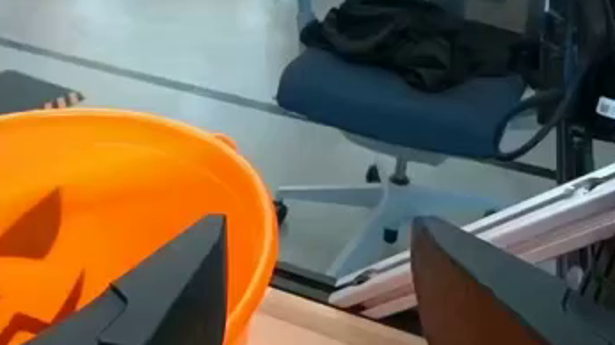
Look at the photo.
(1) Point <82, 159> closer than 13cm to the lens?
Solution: No.
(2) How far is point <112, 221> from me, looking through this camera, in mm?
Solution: Approximately 233mm.
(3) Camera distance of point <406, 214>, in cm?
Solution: Approximately 174.7cm.
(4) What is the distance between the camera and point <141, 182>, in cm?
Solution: Approximately 22.3cm.
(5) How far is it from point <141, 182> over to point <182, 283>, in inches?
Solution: Approximately 6.1in.
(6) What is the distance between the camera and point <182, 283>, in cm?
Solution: Approximately 7.6cm.
